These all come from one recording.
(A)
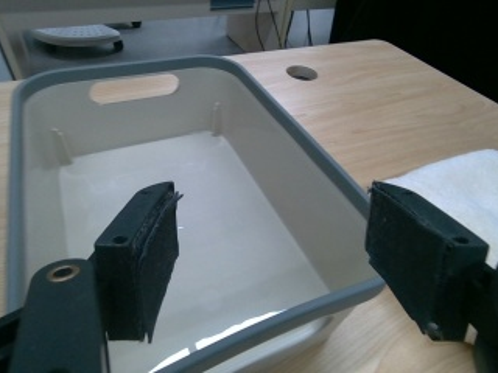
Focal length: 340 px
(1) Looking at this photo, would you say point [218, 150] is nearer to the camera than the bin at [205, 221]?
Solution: no
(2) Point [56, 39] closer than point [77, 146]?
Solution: no
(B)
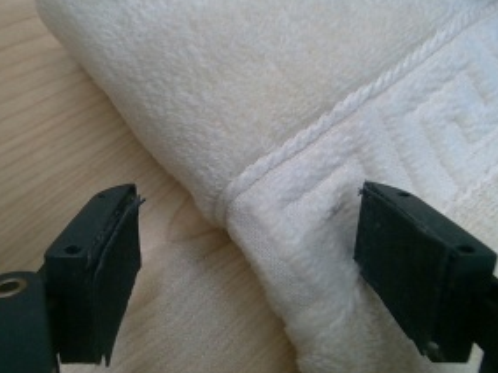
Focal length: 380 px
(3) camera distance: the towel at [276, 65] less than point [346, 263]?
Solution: no
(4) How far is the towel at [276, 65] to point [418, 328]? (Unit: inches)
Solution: approx. 3.6 in
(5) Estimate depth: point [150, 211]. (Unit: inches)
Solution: approx. 5.3 in
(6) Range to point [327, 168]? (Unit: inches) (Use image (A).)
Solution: approx. 9.2 in
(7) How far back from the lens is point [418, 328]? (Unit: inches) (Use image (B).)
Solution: approx. 3.2 in
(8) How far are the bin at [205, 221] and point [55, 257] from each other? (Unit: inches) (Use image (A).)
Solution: approx. 4.7 in
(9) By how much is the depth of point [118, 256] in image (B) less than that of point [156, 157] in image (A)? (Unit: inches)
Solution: 10.4 in
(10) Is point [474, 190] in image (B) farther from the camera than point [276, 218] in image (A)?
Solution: no
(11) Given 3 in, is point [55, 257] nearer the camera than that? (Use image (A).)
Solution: no
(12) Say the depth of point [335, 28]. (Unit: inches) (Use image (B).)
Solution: approx. 5.6 in
